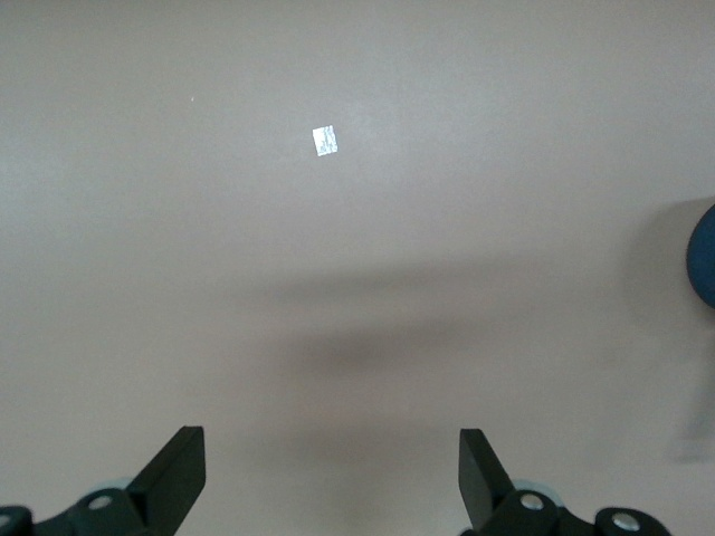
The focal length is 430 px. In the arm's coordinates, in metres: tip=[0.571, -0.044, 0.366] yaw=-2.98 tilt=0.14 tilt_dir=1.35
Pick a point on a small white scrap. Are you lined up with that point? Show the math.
Small white scrap: at (326, 144)
Spot straight below the gripper: (367, 258)
Error right in the image: about -0.046 m
Error up in the image: about 0.136 m
Image right, in the arm's axes = (cos(yaw), sin(yaw)) = (cos(-2.98), sin(-2.98)) = (-0.987, -0.161)
Image up, in the arm's axes = (-sin(yaw), cos(yaw)) = (0.161, -0.987)
Move = error right * image right + error up * image up = -0.046 * (-0.987, -0.161) + 0.136 * (0.161, -0.987) = (0.067, -0.127) m
Target = tip + move = (0.571, -0.044) + (0.067, -0.127) = (0.638, -0.171) m
Length of the move = sqrt(0.067^2 + (-0.127)^2) = 0.144 m
Lined up (within 0.02 m)? 0.144 >= 0.02, so no
